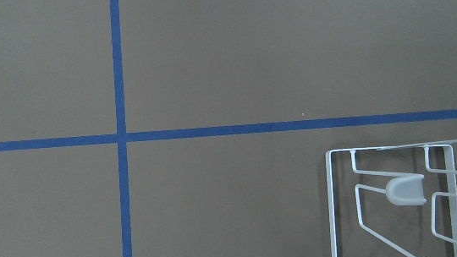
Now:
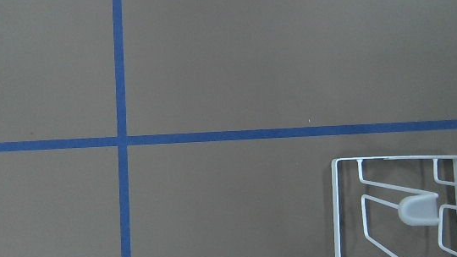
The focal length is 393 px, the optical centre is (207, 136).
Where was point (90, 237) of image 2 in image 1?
[92, 232]
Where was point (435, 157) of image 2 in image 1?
[426, 145]
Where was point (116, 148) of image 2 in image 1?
[115, 145]
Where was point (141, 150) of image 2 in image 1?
[140, 146]
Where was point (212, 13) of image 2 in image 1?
[207, 12]
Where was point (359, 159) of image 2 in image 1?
[352, 150]
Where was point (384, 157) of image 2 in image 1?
[377, 148]
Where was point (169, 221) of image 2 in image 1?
[169, 214]
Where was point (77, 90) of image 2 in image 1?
[77, 89]
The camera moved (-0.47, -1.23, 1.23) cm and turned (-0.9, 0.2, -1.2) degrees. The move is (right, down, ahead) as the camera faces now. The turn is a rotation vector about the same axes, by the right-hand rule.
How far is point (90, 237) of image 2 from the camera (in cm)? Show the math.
In image 1: (92, 232)
Lens distortion: small
Corrected for the turn = (92, 232) rotated by (0.9, -0.2, 1.2) degrees = (89, 223)
Parallax in y = 223 - 237 = -14 px
Pixels from centre = 223 - 136 = 87 px
Depth = (focal length * move down - pixels from centre * move ahead) / parallax = (393 * (-1.23) - 87 * 1.23) / (-14) = (-483.39 - 107.01) / (-14) = -590.4 / (-14) = 42.2 cm
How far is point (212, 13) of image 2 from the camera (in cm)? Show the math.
In image 1: (207, 12)
Lens distortion: small
Corrected for the turn = (207, 12) rotated by (0.9, -0.2, 1.2) degrees = (208, 5)
Parallax in y = 5 - 13 = -8 px, too small to triangulate
Depth by eye: about 43.1 cm
